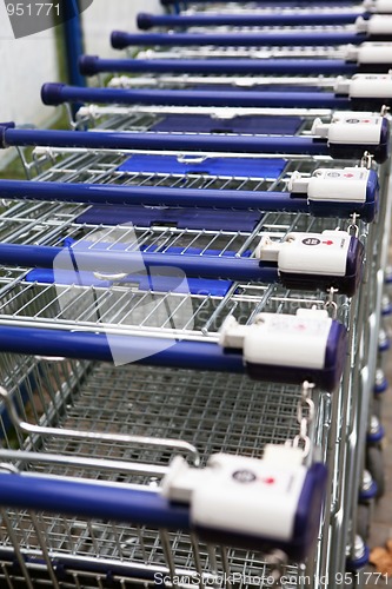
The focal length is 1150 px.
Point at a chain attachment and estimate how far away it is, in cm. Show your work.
Position in the image: (305, 418)
Endpoints: (304, 457), (307, 381)
Size in the image = √((307 − 304)² + (457 − 381)²) = 76 px
Real size ≈ 6.9 cm
Depth = focal length × real size ÷ size in the image = 1150 × 6.9 ÷ 76 = 104.4 cm
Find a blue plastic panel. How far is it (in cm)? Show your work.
Position in the image: (134, 280)
Endpoints: (26, 276), (228, 288)
Size in the image = √((228 − 26)² + (288 − 276)²) = 202 px
Real size ≈ 22.9 cm
Depth = focal length × real size ÷ size in the image = 1150 × 22.9 ÷ 202 = 130.4 cm
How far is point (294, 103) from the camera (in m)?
1.57
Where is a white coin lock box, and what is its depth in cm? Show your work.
Position in the image: (252, 500)
Endpoints: (163, 488), (320, 508)
Size in the image = √((320 − 163)² + (508 − 488)²) = 158 px
Real size ≈ 12.4 cm
Depth = focal length × real size ÷ size in the image = 1150 × 12.4 ÷ 158 = 90.3 cm
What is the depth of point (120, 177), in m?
1.57
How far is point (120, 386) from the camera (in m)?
1.65
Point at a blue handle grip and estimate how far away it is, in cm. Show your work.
Position in the image: (190, 98)
Endpoints: (41, 93), (347, 100)
Size in the image = √((347 − 41)² + (100 − 93)²) = 306 px
Real size ≈ 43.1 cm
Depth = focal length × real size ÷ size in the image = 1150 × 43.1 ÷ 306 = 162.0 cm
